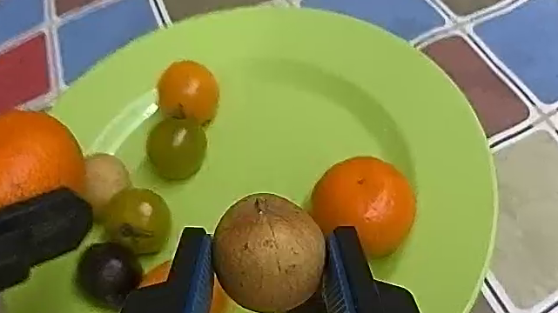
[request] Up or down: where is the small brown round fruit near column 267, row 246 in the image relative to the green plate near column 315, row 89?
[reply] down
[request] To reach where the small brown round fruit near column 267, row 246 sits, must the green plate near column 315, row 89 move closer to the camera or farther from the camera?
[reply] closer
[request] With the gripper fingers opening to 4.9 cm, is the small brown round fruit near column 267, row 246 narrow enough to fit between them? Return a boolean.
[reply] true
